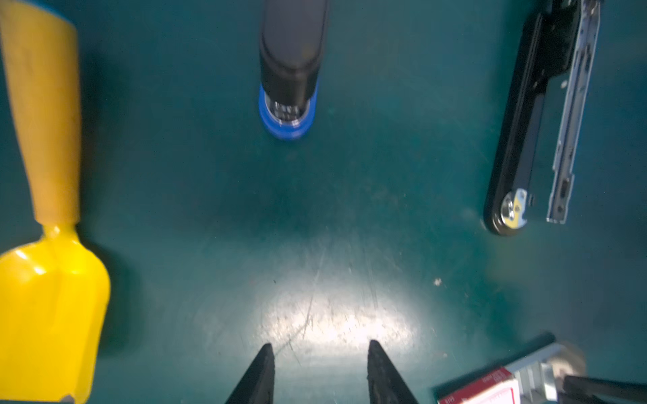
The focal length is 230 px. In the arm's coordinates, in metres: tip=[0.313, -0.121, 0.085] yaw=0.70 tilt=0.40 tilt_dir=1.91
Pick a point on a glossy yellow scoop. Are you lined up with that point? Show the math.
Glossy yellow scoop: at (55, 282)
Going straight down, the gripper lands at: (302, 277)
Offset right in the picture: about -0.153 m
Offset up in the picture: about 0.008 m (as if seen from straight overhead; perspective puts the point's pixel below the landing spot)
Picture right, in the arm's axes = (cos(yaw), sin(yaw)) = (cos(0.70), sin(0.70)) = (0.765, 0.644)
Picture up, in the arm's axes = (-sin(yaw), cos(yaw)) = (-0.644, 0.765)
Move = offset right * picture right + offset up * picture up = -0.153 * (0.765, 0.644) + 0.008 * (-0.644, 0.765) = (-0.122, -0.092) m
Goal = tip + move = (0.313, -0.121) + (-0.122, -0.092) = (0.191, -0.213) m
Length of the move = sqrt((-0.122)^2 + (-0.092)^2) = 0.153 m
Lined up (within 0.02 m)? 0.153 >= 0.02, so no
